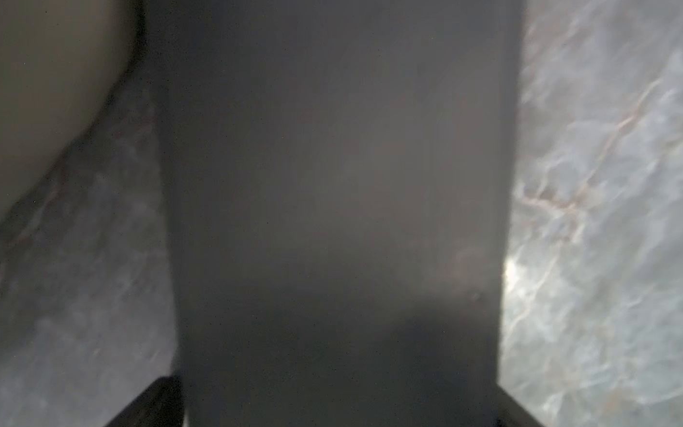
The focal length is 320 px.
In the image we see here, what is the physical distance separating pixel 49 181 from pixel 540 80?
0.130 metres

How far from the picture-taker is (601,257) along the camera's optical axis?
96mm

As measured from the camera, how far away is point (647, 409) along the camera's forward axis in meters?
0.106

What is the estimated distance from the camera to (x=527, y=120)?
8.8 centimetres

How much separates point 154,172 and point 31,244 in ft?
0.133

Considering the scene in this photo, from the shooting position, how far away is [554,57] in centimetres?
8.5

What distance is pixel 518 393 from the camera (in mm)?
102

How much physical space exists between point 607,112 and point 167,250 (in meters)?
0.120

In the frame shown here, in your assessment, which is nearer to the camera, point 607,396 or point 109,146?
point 109,146

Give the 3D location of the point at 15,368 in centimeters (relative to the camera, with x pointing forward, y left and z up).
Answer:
(8.9, 9.7, -4.3)

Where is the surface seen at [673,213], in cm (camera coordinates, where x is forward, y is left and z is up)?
(9.5, -8.8, 0.0)

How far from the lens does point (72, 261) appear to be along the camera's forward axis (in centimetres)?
8.4

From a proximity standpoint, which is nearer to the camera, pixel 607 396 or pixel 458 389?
pixel 458 389

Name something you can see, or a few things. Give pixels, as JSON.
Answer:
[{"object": "dark grey pencil case", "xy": [340, 175]}]

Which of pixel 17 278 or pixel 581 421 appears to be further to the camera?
pixel 581 421

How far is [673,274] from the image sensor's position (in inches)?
3.88

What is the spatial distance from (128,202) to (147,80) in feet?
0.100

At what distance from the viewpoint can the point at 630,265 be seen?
0.318 feet
